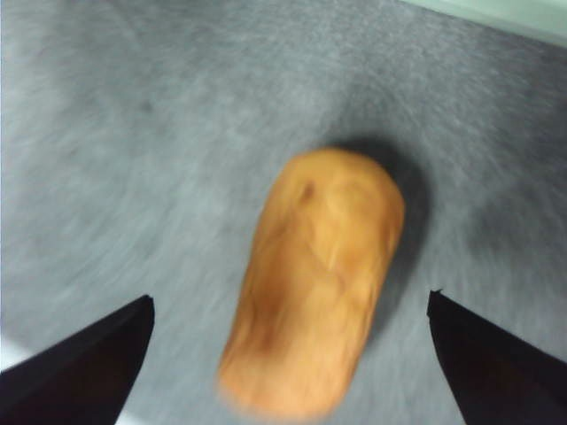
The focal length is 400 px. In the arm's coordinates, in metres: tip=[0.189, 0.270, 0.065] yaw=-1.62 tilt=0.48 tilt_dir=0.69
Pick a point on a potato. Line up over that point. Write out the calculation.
Potato: at (331, 221)
Where the gripper would land: (293, 307)
Offset right in the picture ≈ 0.012 m
Offset up in the picture ≈ 0.027 m
Picture right, in the arm's axes = (cos(yaw), sin(yaw)) = (cos(-1.62), sin(-1.62)) = (-0.049, -0.999)
Picture up, in the arm's axes = (-sin(yaw), cos(yaw)) = (0.999, -0.049)
Move = offset right * picture right + offset up * picture up = 0.012 * (-0.049, -0.999) + 0.027 * (0.999, -0.049) = (0.026, -0.013) m
New position = tip + move = (0.189, 0.270) + (0.026, -0.013) = (0.215, 0.257) m
Distance to move = sqrt(0.026^2 + (-0.013)^2) = 0.029 m
Already lined up (within 0.02 m)? 0.029 >= 0.02, so no
